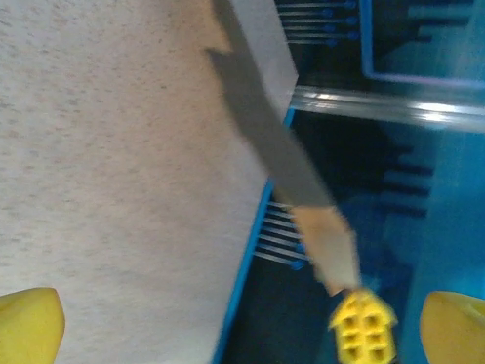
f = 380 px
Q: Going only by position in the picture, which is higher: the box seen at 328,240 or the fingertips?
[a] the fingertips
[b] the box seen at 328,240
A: [b]
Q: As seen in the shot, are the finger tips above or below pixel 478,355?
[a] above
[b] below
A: [a]
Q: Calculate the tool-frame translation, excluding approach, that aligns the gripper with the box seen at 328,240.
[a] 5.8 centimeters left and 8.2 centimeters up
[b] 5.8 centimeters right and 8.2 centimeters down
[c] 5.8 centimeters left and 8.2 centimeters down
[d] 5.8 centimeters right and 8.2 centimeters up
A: [b]
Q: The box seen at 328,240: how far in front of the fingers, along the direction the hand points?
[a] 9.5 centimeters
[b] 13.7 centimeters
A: [b]
